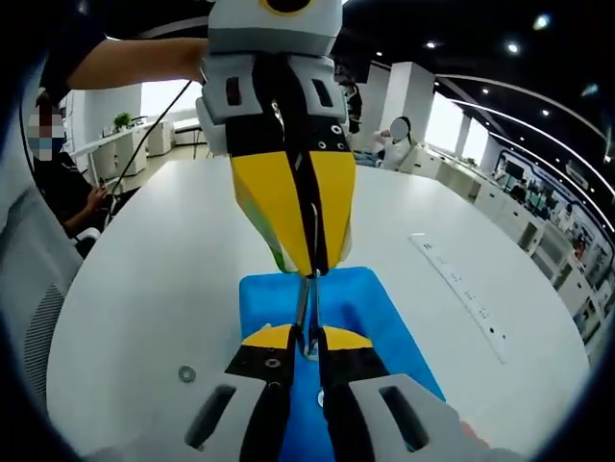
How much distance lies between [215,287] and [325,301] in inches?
4.71

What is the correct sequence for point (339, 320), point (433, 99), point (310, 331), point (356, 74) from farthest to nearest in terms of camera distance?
point (433, 99) > point (356, 74) > point (339, 320) > point (310, 331)

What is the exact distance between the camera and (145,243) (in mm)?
227

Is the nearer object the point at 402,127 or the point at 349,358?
the point at 349,358

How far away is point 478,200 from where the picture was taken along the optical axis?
169.3 cm

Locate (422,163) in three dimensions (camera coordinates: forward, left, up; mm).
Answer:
(2663, -1754, 1105)

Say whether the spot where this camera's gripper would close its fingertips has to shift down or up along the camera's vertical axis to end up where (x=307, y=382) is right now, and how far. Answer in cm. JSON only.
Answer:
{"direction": "down", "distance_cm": 5.9}

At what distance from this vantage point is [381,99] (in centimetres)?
337.2

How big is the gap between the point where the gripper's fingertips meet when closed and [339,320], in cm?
7.6

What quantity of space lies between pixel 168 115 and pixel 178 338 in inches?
178.05

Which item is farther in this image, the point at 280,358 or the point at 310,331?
the point at 310,331

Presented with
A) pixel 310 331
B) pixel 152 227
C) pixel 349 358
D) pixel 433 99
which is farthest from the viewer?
pixel 433 99

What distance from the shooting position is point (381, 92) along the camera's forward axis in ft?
10.790

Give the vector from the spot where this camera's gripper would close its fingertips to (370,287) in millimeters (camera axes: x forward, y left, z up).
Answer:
(55, -53, 12)

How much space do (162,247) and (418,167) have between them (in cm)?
343.6

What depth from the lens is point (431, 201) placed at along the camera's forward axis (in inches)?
22.00

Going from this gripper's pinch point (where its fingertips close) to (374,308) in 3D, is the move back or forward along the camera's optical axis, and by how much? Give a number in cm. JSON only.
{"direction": "forward", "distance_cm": 4.6}

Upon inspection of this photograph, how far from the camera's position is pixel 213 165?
1.733ft

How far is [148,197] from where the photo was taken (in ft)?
1.082

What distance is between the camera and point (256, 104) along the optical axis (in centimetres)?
7.6

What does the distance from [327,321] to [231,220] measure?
0.711 ft

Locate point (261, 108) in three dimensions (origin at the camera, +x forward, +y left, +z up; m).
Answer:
(0.076, 0.021, 0.056)

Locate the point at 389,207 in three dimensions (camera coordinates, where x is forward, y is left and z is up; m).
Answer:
(0.449, -0.189, 0.063)

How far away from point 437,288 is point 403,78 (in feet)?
13.496

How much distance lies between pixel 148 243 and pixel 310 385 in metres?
0.278

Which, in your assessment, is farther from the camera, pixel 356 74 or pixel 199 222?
pixel 356 74

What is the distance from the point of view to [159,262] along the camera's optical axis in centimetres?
20.9
